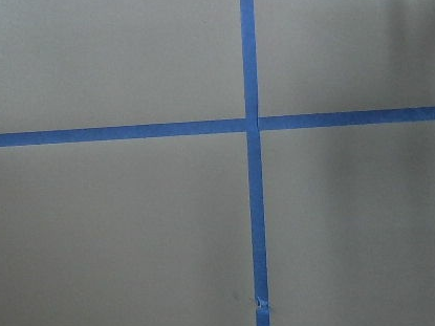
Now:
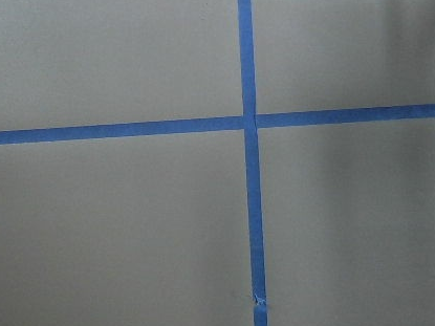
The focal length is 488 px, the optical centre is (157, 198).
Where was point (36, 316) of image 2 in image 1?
[38, 318]
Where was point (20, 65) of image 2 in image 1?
[22, 67]
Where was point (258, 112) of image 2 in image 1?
[260, 115]
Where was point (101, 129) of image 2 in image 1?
[103, 131]
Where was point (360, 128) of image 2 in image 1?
[362, 130]
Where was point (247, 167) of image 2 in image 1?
[250, 169]
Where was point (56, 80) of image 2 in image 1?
[58, 82]
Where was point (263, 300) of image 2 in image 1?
[266, 302]
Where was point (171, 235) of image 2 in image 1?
[173, 237]
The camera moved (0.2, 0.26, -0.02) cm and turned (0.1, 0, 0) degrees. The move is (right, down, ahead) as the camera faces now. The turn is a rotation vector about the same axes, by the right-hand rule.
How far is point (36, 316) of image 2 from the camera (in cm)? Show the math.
In image 1: (38, 318)
Lens distortion: small
Without the rotation = (38, 318) rotated by (-0.1, 0, 0) degrees = (38, 319)
Parallax in y = 319 − 316 = 3 px, too small to triangulate
Estimated depth ≈ 37.2 cm
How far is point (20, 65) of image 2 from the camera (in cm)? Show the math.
In image 1: (22, 67)
Lens distortion: small
Without the rotation = (22, 67) rotated by (-0.1, 0, 0) degrees = (22, 68)
Parallax in y = 68 − 65 = 3 px, too small to triangulate
Estimated depth ≈ 37.2 cm
